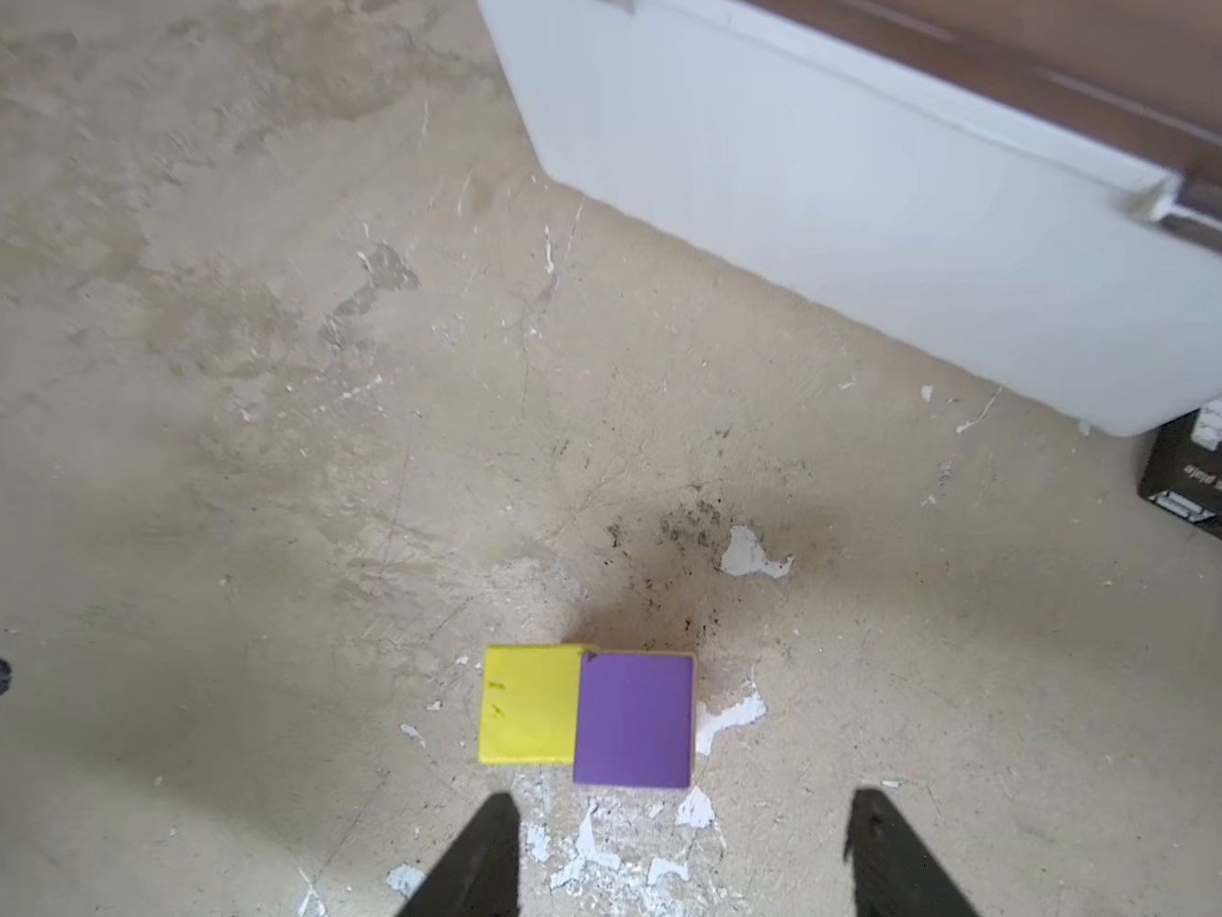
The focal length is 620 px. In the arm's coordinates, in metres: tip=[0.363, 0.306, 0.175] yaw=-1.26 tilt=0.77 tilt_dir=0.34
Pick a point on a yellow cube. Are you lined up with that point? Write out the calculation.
Yellow cube: pixel (527, 704)
Where the gripper would land, going straight down: (683, 773)
Error right in the picture ≈ -0.043 m
Error up in the picture ≈ 0.015 m
Picture right, in the arm's axes = (cos(yaw), sin(yaw)) = (cos(-1.26), sin(-1.26)) = (0.306, -0.952)
Picture up, in the arm's axes = (-sin(yaw), cos(yaw)) = (0.952, 0.306)
Move = error right × picture right + error up × picture up = -0.043 × (0.306, -0.952) + 0.015 × (0.952, 0.306) = (0.001, 0.046) m
Target = tip + move = (0.363, 0.306) + (0.001, 0.046) = (0.364, 0.352) m
Distance to move = √(0.001² + 0.046²) = 0.046 m
Lined up (within 0.02 m)? 0.046 ≥ 0.02, so no
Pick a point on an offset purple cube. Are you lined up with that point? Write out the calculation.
Offset purple cube: pixel (633, 721)
Where the gripper would land, going straight down: (683, 773)
Error right in the picture ≈ -0.013 m
Error up in the picture ≈ 0.012 m
Picture right, in the arm's axes = (cos(yaw), sin(yaw)) = (cos(-1.26), sin(-1.26)) = (0.306, -0.952)
Picture up, in the arm's axes = (-sin(yaw), cos(yaw)) = (0.952, 0.306)
Move = error right × picture right + error up × picture up = -0.013 × (0.306, -0.952) + 0.012 × (0.952, 0.306) = (0.007, 0.016) m
Target = tip + move = (0.363, 0.306) + (0.007, 0.016) = (0.370, 0.322) m
Distance to move = √(0.007² + 0.016²) = 0.017 m
Lined up (within 0.02 m)? 0.017 < 0.02, so yes
